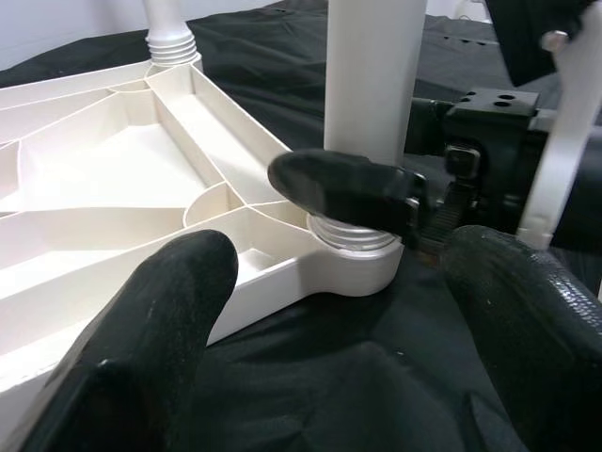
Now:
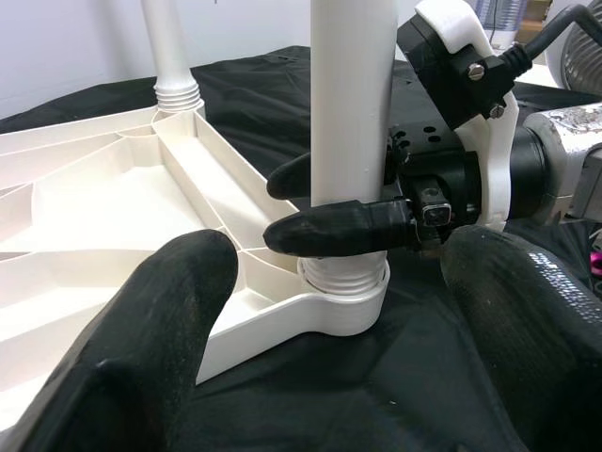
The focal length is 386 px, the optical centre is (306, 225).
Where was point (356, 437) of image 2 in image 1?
[373, 399]
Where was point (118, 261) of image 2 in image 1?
[113, 220]
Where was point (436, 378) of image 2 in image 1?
[456, 337]
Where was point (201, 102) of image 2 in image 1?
[198, 55]
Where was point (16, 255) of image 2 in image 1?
[2, 215]
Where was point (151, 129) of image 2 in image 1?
[145, 84]
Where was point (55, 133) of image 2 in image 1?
[40, 88]
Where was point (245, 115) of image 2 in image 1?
[243, 69]
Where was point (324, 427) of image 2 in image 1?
[337, 389]
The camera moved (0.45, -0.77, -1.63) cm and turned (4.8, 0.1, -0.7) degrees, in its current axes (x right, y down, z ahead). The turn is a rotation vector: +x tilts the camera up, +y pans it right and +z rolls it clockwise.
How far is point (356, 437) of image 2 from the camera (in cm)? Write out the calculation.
In image 1: (373, 399)
Lens distortion: small
Corrected for the turn = (373, 399) rotated by (-4.8, -0.1, 0.7) degrees = (373, 440)
Parallax in x = 373 − 356 = 17 px
Pixels from centre = 373 − 306 = 67 px
Depth = (focal length × move right − pixels from centre × move ahead) ÷ parallax = (386 × 0.45 − 67 × (-1.63)) ÷ 17 = (173.7 − (-109.21)) ÷ 17 = 282.91 ÷ 17 = 16.6 cm
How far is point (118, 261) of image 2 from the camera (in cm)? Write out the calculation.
In image 1: (113, 220)
Lens distortion: small
Corrected for the turn = (113, 220) rotated by (-4.8, -0.1, 0.7) degrees = (112, 250)
Parallax in y = 250 − 261 = -11 px
Pixels from centre = 250 − 225 = 25 px
Depth = (focal length × move down − pixels from centre × move ahead) ÷ parallax = (386 × (-0.77) − 25 × (-1.63)) ÷ (-11) = (-297.22 − (-40.75)) ÷ (-11) = -256.47 ÷ (-11) = 23.3 cm
